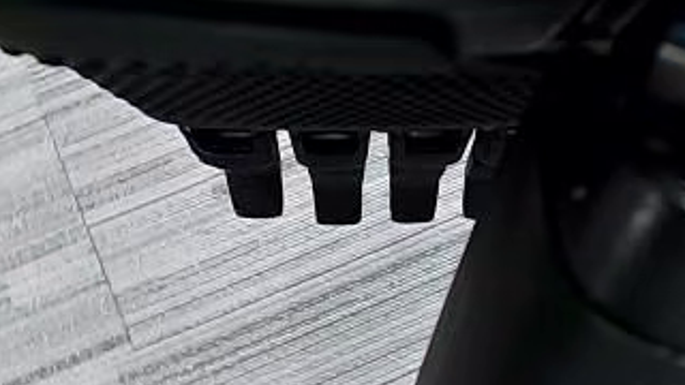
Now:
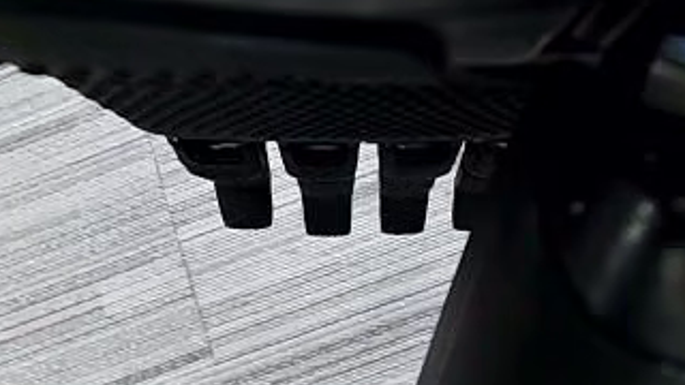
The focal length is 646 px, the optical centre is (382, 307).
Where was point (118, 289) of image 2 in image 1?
[26, 279]
